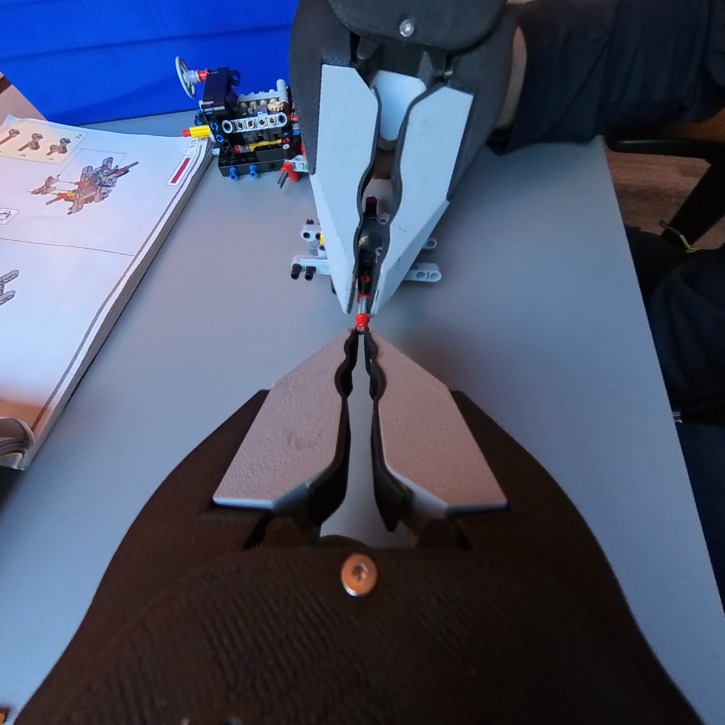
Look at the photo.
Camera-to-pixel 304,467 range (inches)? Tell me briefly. Seen from the camera, pixel 304,467 lies at a depth of 2.8 inches.
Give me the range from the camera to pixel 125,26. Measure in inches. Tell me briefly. The z-distance from the camera to pixel 125,26 is 9.1 inches.
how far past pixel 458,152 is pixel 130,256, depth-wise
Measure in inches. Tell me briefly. From the viewpoint, pixel 130,256 is farther than pixel 458,152 by approximately 3.0 inches.
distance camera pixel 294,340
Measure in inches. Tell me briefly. The depth of pixel 294,340 is 7.4 inches.
